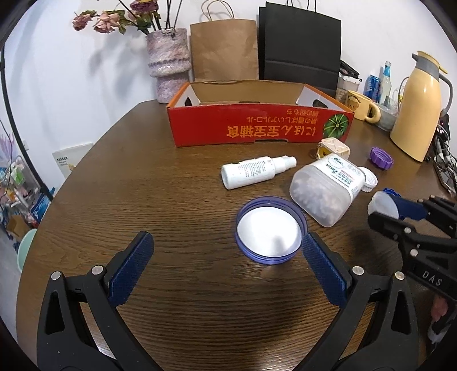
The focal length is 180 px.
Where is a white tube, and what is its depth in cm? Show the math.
Pixel: (250, 171)
Opposite edges: (256, 158), (262, 181)
Size in pixels = √((262 − 256)² + (181 − 158)²) = 24 px
True size ≈ 2.7 cm
Distance = focal length × true size ÷ size in pixels = 180 × 2.7 ÷ 24 = 20.3 cm
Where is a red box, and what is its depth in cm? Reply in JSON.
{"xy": [246, 111], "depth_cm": 24.2}
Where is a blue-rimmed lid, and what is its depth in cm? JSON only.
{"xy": [272, 228], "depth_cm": 16.1}
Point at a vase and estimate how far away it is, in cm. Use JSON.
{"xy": [168, 53], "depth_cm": 36.9}
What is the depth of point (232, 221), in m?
0.173
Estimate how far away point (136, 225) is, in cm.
16.9
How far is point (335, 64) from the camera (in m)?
0.381
